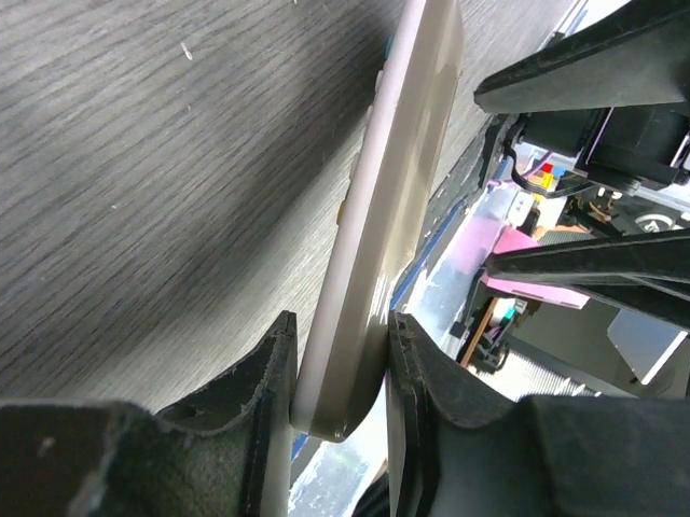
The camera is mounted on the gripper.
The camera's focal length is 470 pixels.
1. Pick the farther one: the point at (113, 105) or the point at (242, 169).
Of the pair the point at (113, 105) and the point at (242, 169), the one farther out is the point at (242, 169).
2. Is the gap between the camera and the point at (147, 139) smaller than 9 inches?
Yes
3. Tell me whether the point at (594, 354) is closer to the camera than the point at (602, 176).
No
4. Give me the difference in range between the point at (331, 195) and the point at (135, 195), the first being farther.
The range offset of the point at (331, 195) beyond the point at (135, 195) is 3.2 inches.
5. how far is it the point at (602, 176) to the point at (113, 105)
The real-world distance between the point at (602, 176) and the point at (113, 105) is approximately 16.8 inches.
